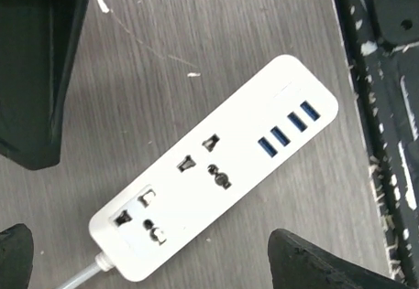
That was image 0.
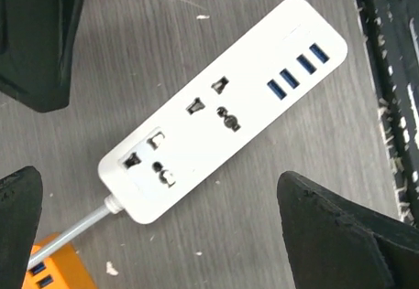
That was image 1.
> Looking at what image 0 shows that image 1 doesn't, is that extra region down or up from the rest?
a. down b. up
b
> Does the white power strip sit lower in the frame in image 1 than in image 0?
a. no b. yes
a
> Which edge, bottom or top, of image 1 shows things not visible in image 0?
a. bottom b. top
a
